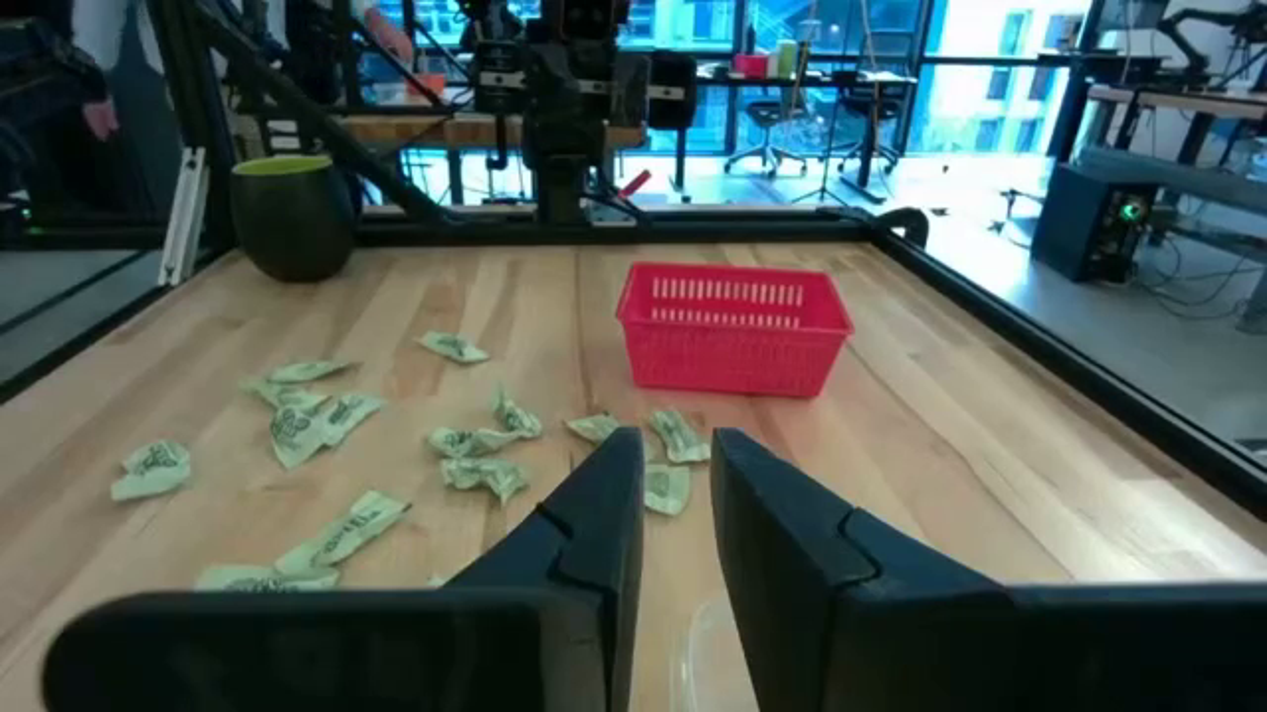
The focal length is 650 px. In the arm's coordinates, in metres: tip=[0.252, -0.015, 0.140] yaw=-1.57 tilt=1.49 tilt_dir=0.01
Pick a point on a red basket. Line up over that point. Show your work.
Red basket: at (737, 329)
Going straight down, the gripper lands: below the image
Error right in the image: about 0.053 m
Error up in the image: about 0.283 m
Image right, in the arm's axes = (cos(yaw), sin(yaw)) = (cos(-1.57), sin(-1.57)) = (0.001, -1.000)
Image up, in the arm's axes = (-sin(yaw), cos(yaw)) = (1.000, 0.001)
Move = error right * image right + error up * image up = 0.053 * (0.001, -1.000) + 0.283 * (1.000, 0.001) = (0.283, -0.053) m
Goal = tip + move = (0.252, -0.015) + (0.283, -0.053) = (0.535, -0.068) m
Distance to move = sqrt(0.283^2 + (-0.053)^2) = 0.288 m
Lined up before the move (within 0.02 m)? 0.288 >= 0.02, so no
